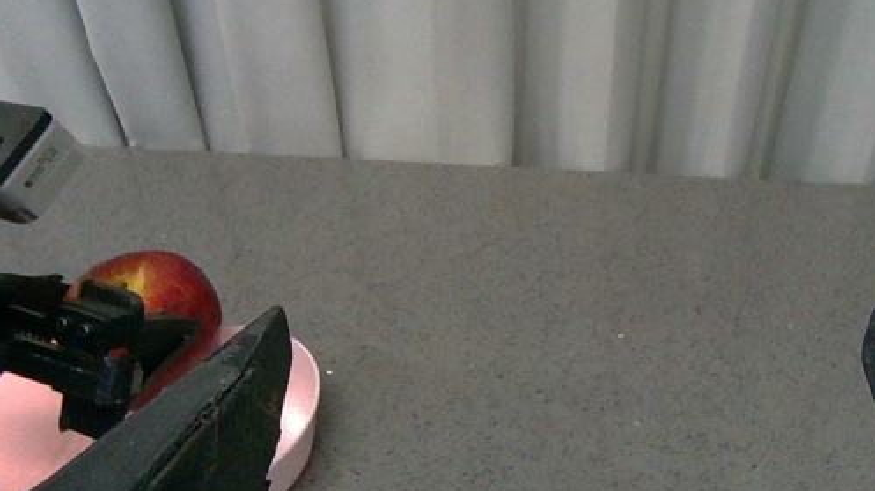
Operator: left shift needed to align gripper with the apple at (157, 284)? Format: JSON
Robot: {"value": true}
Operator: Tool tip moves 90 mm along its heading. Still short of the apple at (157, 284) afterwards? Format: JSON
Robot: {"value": true}
